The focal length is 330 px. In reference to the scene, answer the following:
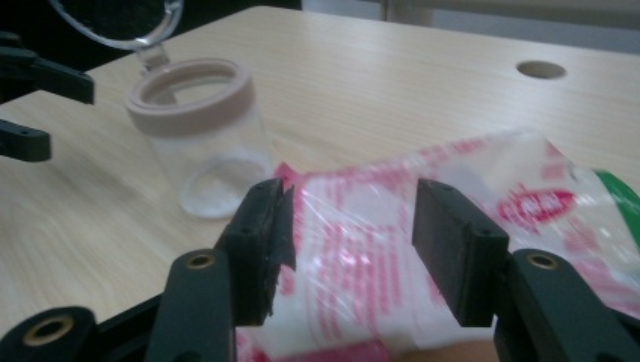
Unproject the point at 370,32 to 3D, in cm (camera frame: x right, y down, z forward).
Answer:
(8.0, -23.1, 50.1)

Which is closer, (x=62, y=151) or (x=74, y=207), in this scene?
(x=74, y=207)

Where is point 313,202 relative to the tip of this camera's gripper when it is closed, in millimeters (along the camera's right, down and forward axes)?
(-12, 2, 55)

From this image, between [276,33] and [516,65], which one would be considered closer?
[516,65]

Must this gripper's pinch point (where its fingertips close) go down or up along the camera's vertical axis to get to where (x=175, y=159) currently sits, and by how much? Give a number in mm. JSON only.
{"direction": "up", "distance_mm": 23}

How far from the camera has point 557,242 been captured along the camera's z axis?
0.136m

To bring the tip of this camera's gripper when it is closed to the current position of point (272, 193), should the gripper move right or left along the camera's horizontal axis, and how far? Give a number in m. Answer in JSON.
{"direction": "left", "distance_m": 0.022}

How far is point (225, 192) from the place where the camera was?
0.226 m

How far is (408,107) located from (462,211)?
0.901 ft

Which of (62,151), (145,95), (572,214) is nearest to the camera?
(572,214)

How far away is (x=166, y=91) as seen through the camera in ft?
0.734

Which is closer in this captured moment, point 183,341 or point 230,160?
point 183,341

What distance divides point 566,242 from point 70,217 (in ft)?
1.064

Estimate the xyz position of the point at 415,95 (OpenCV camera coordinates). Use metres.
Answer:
(0.105, -0.094, 0.352)

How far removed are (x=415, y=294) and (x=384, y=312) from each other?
0.050ft

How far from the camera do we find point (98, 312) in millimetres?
195

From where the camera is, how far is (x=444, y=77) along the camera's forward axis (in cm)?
37.7

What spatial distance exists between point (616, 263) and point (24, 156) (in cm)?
30.2

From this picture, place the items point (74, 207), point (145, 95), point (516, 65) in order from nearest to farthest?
1. point (145, 95)
2. point (74, 207)
3. point (516, 65)

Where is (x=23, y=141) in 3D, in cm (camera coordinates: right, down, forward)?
(-17.4, -2.5, 19.2)

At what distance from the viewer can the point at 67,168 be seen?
0.310 metres

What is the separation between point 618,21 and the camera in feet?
3.731

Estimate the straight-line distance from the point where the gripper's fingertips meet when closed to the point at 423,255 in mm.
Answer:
30

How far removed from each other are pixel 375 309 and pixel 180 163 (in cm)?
14.7

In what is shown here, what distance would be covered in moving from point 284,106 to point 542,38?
1.792 meters

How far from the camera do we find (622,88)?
0.329m

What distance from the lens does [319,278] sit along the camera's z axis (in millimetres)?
139
